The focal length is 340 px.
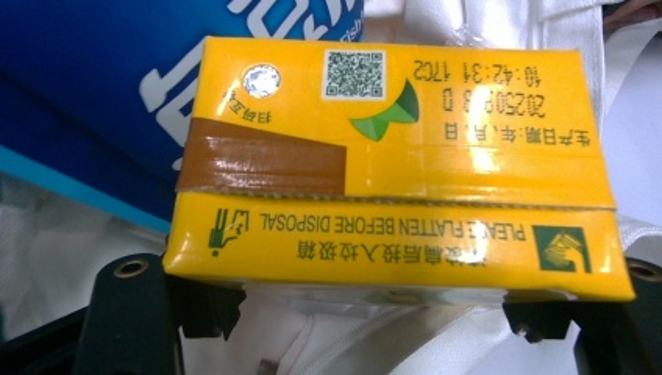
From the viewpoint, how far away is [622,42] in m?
0.24

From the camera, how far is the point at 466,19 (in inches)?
7.97

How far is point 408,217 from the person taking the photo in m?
0.06

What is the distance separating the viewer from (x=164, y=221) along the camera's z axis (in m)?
0.13

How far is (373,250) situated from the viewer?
6.3 centimetres

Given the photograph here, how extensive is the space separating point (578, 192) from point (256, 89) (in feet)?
0.22

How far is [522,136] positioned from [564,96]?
0.01 meters

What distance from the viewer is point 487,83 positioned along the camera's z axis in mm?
71

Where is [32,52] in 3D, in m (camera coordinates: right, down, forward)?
(-0.064, -0.029, 0.072)

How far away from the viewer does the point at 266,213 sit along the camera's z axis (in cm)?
6.5

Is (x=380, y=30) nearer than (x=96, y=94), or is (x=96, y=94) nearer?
(x=96, y=94)

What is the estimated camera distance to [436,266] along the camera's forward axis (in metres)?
0.06

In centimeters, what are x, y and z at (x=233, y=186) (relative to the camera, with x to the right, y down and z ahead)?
(-1.9, 0.0, 6.7)

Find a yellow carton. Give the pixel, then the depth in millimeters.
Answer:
(391, 171), 67 millimeters

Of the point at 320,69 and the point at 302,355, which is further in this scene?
the point at 302,355

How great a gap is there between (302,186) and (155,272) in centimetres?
3.7

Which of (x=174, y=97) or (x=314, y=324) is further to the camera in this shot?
(x=314, y=324)
